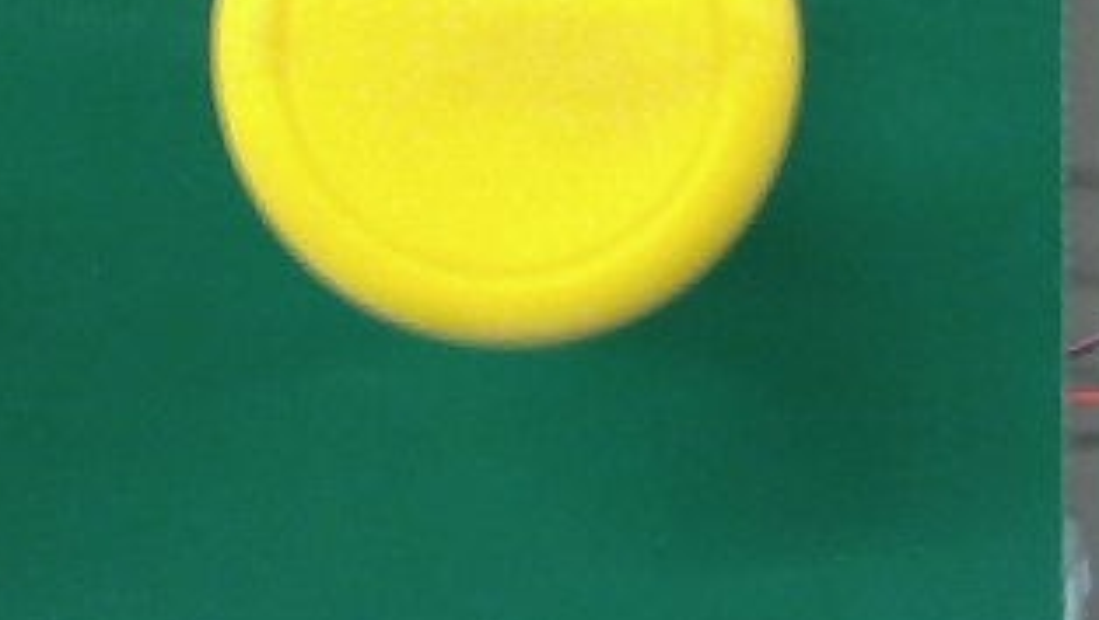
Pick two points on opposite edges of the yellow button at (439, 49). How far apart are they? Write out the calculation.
Physical size ≈ 5.1 cm
Edge pixels: (215, 49), (799, 49)
Size in pixels = 799 - 215 = 584 px
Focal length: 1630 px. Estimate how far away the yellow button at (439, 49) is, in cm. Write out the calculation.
Distance = focal length · physical size / size in pixels = 1630 · 5.1 / 584 = 14.2 cm
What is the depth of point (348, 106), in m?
0.139
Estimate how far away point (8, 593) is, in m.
0.184
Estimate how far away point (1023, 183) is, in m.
0.180
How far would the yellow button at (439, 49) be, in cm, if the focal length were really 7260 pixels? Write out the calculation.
Distance = focal length · physical size / size in pixels = 7260 · 5.1 / 584 = 63.4 cm
